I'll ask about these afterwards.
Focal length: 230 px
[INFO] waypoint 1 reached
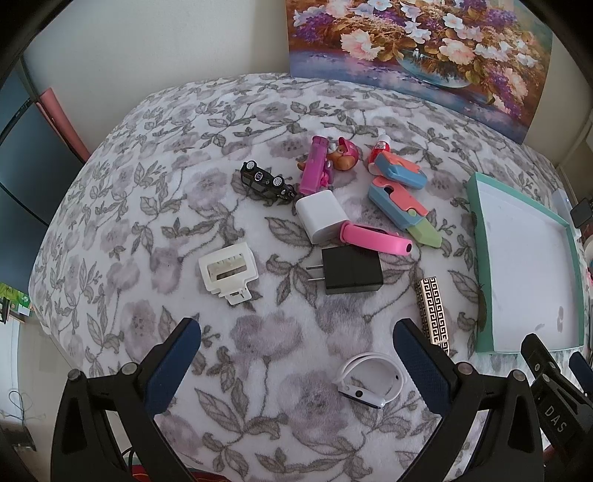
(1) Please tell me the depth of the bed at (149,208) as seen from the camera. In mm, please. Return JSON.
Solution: {"estimate_mm": 274}
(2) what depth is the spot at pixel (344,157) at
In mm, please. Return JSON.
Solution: {"estimate_mm": 242}
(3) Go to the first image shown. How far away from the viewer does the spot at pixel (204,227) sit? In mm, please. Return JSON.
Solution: {"estimate_mm": 251}
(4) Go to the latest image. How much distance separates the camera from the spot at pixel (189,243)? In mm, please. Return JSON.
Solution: {"estimate_mm": 245}
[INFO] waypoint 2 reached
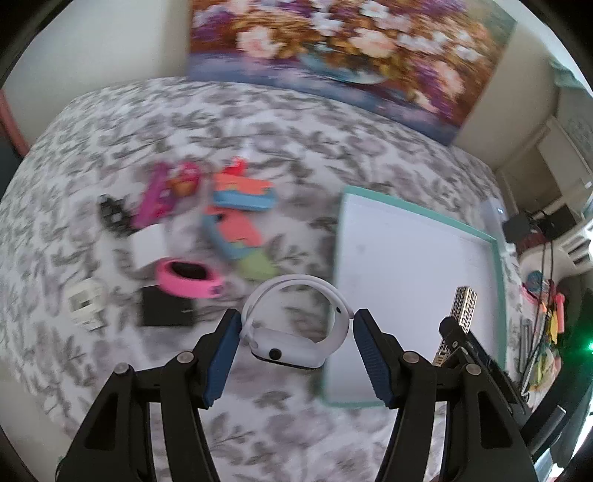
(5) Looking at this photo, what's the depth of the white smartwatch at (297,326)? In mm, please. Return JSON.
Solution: {"estimate_mm": 216}
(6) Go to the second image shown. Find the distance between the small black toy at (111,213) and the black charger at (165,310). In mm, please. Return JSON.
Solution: {"estimate_mm": 135}
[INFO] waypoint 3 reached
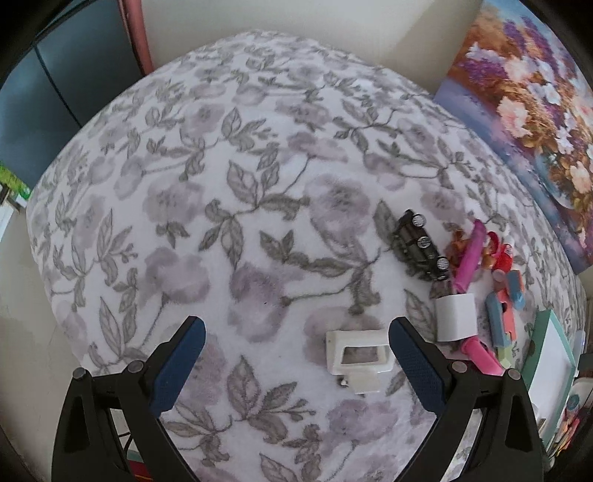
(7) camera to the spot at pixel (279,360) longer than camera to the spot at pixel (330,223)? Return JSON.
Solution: {"estimate": false}
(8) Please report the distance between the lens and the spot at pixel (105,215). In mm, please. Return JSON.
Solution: {"estimate_mm": 191}
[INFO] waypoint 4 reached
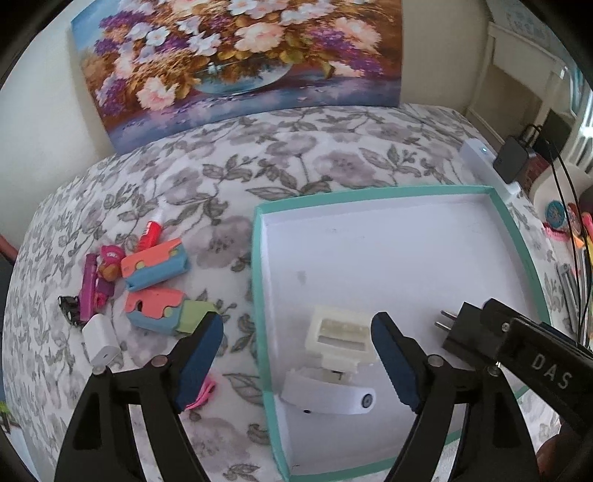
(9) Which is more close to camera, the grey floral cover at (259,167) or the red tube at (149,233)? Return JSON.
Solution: {"estimate": "red tube"}
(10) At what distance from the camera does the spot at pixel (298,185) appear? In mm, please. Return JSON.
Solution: {"estimate_mm": 248}
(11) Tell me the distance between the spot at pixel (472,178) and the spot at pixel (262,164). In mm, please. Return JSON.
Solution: {"estimate_mm": 298}
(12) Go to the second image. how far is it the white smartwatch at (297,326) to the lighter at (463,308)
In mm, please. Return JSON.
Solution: {"estimate_mm": 160}
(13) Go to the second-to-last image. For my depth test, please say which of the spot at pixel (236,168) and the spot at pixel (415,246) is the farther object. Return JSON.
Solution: {"estimate": "spot at pixel (236,168)"}
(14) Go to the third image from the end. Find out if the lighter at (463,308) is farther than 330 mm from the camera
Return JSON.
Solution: {"estimate": false}
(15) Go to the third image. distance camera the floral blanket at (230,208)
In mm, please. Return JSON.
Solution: {"estimate_mm": 202}
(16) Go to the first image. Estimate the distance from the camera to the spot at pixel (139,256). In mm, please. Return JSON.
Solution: {"estimate_mm": 244}
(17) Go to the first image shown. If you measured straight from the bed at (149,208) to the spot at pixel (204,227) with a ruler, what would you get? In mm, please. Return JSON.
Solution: {"estimate_mm": 112}
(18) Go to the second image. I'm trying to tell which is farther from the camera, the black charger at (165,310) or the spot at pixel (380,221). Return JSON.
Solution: {"estimate": "spot at pixel (380,221)"}
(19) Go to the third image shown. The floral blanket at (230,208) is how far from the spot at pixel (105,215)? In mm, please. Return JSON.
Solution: {"estimate_mm": 159}
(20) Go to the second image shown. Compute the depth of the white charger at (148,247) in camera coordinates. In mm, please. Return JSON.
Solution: {"estimate_mm": 193}
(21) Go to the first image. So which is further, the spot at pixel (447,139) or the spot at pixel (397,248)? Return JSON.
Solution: {"estimate": "spot at pixel (447,139)"}
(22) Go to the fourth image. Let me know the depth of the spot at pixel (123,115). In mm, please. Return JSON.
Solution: {"estimate_mm": 285}
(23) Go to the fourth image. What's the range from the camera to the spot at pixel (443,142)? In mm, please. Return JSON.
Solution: {"estimate_mm": 281}
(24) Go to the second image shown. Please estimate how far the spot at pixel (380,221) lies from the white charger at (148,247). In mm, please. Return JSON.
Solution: {"estimate_mm": 267}
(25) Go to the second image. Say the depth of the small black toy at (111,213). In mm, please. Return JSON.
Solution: {"estimate_mm": 194}
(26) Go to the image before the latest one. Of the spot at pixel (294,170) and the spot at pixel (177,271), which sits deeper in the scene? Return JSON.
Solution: {"estimate": "spot at pixel (294,170)"}
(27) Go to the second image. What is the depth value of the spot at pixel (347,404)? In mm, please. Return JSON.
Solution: {"estimate_mm": 172}
